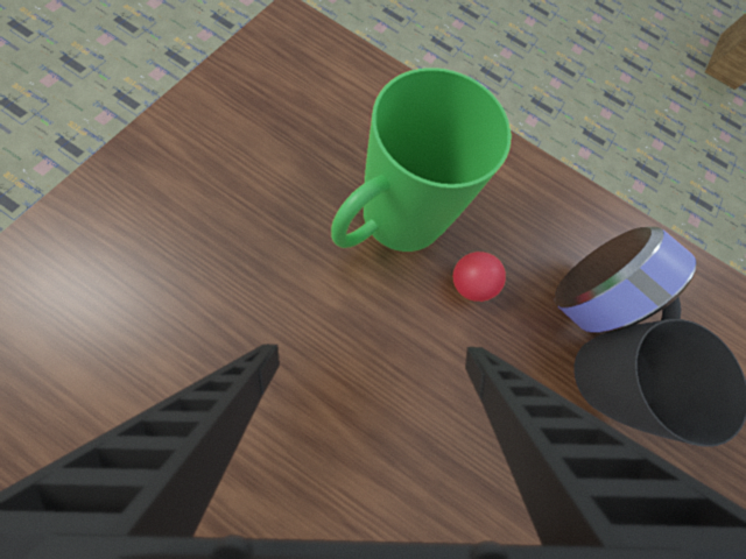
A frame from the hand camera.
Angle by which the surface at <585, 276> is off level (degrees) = 90 degrees
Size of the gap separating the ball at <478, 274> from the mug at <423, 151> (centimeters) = 2.6 cm
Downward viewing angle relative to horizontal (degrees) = 74 degrees
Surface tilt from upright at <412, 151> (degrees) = 2 degrees
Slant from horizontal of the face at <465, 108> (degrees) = 90 degrees
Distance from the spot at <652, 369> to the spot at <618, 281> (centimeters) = 11.8 cm
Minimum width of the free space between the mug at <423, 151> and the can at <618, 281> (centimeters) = 10.2 cm
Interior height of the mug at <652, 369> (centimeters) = 5.7 cm
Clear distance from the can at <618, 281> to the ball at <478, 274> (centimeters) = 4.4 cm
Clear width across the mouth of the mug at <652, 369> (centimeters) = 7.6 cm
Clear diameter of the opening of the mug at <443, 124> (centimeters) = 7.7 cm
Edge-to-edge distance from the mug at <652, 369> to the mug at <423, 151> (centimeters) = 14.3 cm
